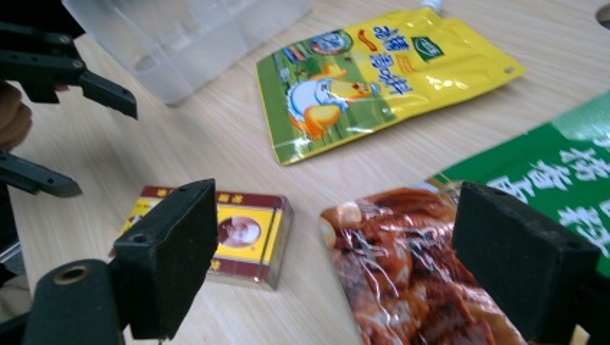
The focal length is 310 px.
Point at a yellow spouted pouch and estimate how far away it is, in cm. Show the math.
Position in the image: (389, 68)
Edge pixels: (267, 112), (479, 35)
Size in pixels = sqrt((479 - 267)^2 + (112 - 35)^2) = 226 px
True size ≈ 20.0 cm
Distance from the camera = focal length * true size / size in pixels = 310 * 20.0 / 226 = 27.4 cm
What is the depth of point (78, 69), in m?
0.21
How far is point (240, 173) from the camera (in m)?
0.26
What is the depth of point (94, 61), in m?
0.42
